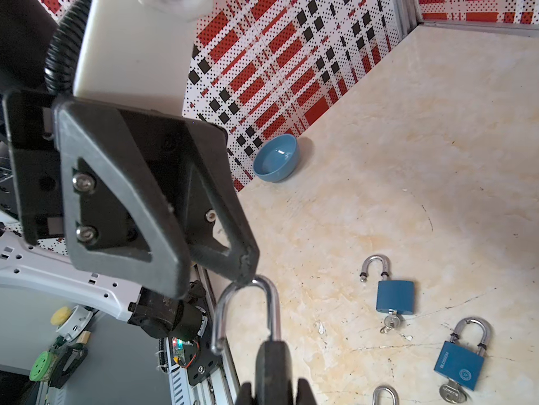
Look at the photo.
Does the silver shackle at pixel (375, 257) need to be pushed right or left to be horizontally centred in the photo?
left
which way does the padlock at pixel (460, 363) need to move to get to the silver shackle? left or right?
left
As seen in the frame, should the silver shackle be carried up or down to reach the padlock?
down
